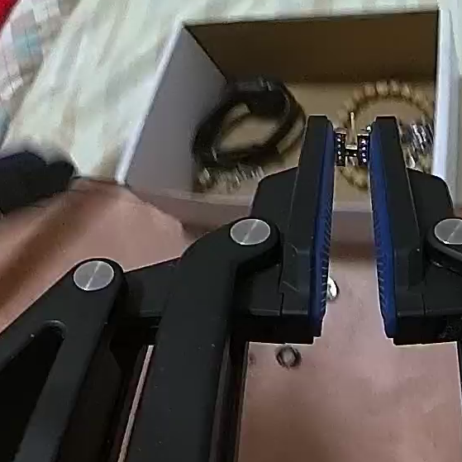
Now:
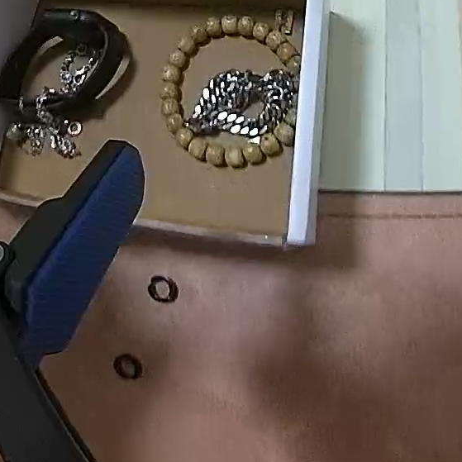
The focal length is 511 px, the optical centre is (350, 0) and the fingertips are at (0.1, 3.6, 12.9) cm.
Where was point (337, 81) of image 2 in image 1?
out of view
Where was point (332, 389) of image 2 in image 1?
[461, 366]
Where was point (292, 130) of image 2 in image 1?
[431, 160]
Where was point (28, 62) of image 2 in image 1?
[220, 124]
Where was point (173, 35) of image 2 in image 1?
[338, 99]
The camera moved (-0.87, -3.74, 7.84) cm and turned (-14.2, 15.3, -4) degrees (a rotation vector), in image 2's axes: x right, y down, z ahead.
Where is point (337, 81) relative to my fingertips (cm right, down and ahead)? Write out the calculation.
Same point in image 1: out of view, so can't triangulate
Estimated depth: about 24.3 cm
Right of the camera = (x - centre x) * depth / focal length = (337 - 350) * 24.3 / 511 = -0.6 cm
Down from the camera = (y - centre y) * depth / focal length = (81 - 0) * 24.3 / 511 = 3.9 cm
Offset = (right, down, depth) - fingertips = (-0.6, 3.9, 24.3) - (0.1, 3.6, 12.9) = (-0.7, 0.3, 11.4) cm
Between the fingers? no
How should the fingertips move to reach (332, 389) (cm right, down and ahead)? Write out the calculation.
Same point in image 1: (461, 366)
Lens distortion: significant, but it mostly cancels in the depth
With the camera's turn undone = (461, 366) rotated by (14.2, -15.3, 4) degrees = (299, 198)
Disparity in y = 198 - 389 = -191 px
Pixels from centre = 198 - 0 = 198 px
Depth = (focal length * move down - pixels from centre * move ahead) / disparity = (511 * (-3.74) - 198 * 7.84) / (-191) = (-1911.14 - 1552.32) / (-191) = -3463.46 / (-191) = 18.1 cm
Right of the camera: about -0.8 cm
Down from the camera: about 17.6 cm
Offset = (right, down, depth) - fingertips = (-0.8, 17.6, 18.1) - (0.1, 3.6, 12.9) = (-0.9, 14.0, 5.2) cm
Between the fingers? no
